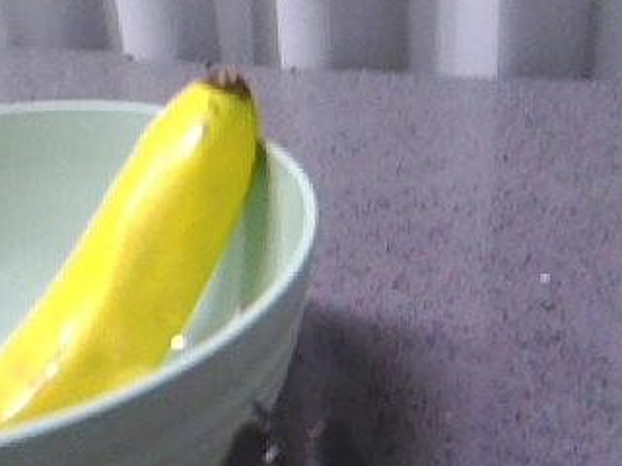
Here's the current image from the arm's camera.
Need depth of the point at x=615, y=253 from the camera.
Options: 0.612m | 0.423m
0.423m
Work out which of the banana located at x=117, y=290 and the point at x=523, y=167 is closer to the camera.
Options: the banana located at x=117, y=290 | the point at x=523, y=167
the banana located at x=117, y=290
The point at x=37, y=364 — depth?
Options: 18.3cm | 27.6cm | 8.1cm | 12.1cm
27.6cm
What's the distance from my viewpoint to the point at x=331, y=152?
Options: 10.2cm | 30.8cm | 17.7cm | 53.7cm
53.7cm
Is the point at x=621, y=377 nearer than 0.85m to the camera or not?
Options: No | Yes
Yes
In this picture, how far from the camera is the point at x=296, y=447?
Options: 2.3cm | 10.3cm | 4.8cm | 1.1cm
10.3cm
